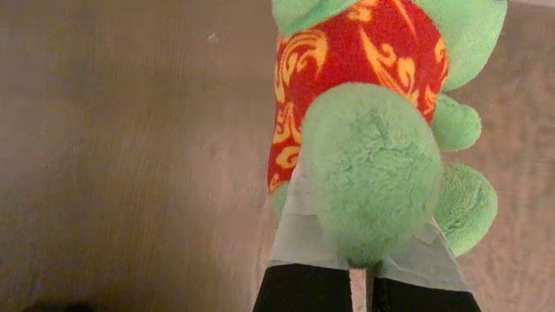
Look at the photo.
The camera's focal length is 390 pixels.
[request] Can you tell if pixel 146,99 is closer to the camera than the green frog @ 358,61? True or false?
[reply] false
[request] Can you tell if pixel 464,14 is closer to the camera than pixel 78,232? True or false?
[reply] true
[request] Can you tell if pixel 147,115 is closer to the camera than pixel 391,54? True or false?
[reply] false
